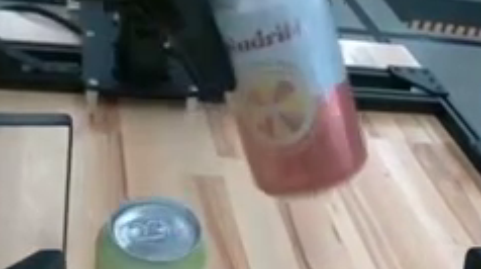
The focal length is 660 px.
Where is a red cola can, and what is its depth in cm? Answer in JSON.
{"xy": [290, 98], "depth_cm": 32.6}
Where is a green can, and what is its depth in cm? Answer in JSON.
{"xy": [150, 253], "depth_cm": 36.1}
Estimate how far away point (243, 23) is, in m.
0.32
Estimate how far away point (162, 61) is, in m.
0.71
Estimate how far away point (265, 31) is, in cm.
31.5
